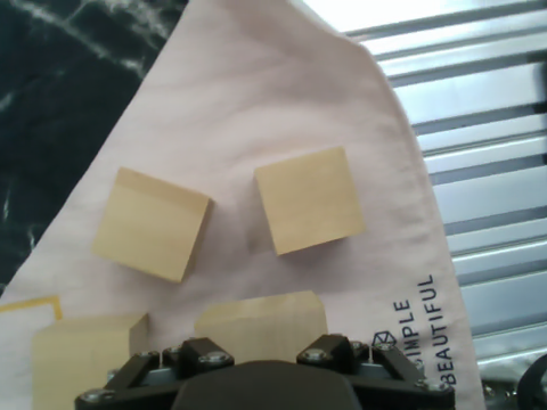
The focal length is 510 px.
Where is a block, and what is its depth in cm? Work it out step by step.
Position in the image: (310, 203)
Edge pixels: (266, 212), (354, 188)
Apparent size = sqrt((354 - 266)^2 + (212 - 188)^2) = 91 px
Real size: about 5.9 cm
Distance from the camera = focal length * real size / apparent size = 510 * 5.9 / 91 = 33.1 cm
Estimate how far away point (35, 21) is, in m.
0.39
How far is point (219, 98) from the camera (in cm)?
38.8
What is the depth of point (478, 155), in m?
0.40
